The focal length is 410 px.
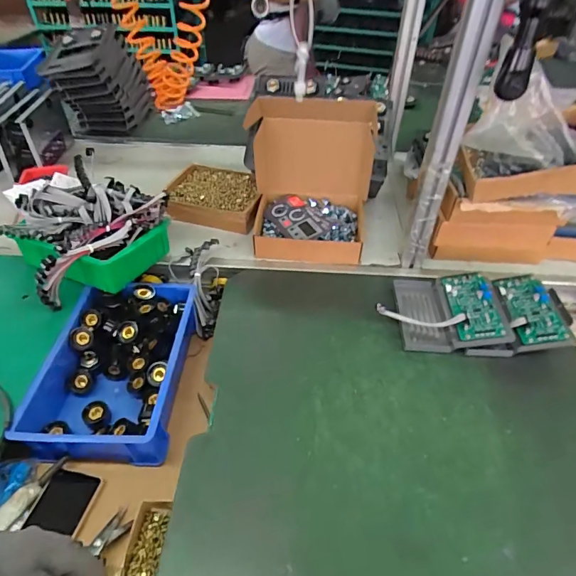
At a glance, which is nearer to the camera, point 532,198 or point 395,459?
point 395,459

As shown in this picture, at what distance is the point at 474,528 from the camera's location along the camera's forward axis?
465mm

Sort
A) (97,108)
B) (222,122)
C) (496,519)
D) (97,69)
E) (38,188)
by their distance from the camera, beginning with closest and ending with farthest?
(496,519)
(38,188)
(97,69)
(97,108)
(222,122)

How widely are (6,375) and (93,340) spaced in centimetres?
13.0

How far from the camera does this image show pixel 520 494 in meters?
0.493

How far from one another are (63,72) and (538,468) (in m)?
1.221

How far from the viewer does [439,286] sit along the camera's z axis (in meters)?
0.726

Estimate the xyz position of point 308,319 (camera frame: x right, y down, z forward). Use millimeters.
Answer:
(36, 54, 688)

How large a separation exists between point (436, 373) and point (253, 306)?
0.321 meters

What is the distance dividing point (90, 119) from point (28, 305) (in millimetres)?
633

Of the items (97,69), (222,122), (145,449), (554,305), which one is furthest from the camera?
(222,122)

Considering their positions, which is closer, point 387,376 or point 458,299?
point 387,376

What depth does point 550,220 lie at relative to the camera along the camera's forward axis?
70.6cm

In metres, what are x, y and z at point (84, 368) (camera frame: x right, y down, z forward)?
(-0.336, 0.133, 0.671)

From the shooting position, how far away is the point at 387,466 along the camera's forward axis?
0.512 m

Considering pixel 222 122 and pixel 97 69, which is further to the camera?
pixel 222 122

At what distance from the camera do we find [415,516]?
1.547 feet

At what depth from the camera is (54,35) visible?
1.922 meters

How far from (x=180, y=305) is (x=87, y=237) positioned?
196 millimetres

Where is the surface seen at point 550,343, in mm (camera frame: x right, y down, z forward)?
(398, 85, 615)

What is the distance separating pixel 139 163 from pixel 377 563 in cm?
99.6

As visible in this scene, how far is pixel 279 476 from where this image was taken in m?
0.510

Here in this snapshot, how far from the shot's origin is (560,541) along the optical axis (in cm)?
45.7
